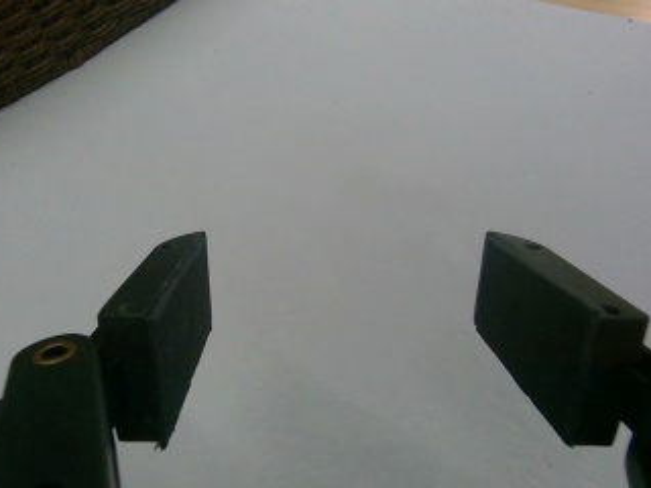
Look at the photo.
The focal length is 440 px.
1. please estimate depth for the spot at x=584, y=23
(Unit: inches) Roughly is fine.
12 inches
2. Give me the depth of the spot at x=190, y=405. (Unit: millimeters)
176 millimeters
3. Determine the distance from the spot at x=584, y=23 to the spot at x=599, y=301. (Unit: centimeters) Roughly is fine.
31 centimeters
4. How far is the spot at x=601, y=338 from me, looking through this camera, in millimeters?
70 millimeters
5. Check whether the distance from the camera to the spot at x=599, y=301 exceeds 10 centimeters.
nope
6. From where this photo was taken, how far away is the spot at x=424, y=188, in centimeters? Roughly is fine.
23 centimeters
